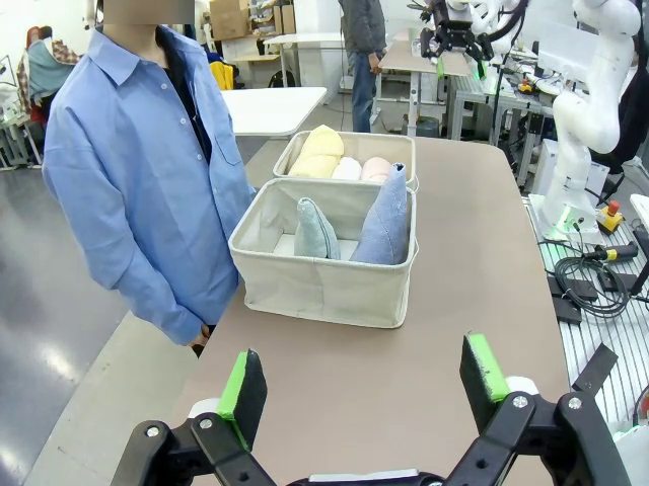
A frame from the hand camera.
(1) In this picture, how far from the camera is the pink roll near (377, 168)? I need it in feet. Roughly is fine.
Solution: around 3 feet
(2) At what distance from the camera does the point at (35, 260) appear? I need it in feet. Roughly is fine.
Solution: around 7 feet
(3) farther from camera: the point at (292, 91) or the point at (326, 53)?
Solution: the point at (326, 53)
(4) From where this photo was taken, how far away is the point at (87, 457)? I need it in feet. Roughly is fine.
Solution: around 4 feet
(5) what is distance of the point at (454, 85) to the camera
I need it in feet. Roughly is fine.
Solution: around 8 feet
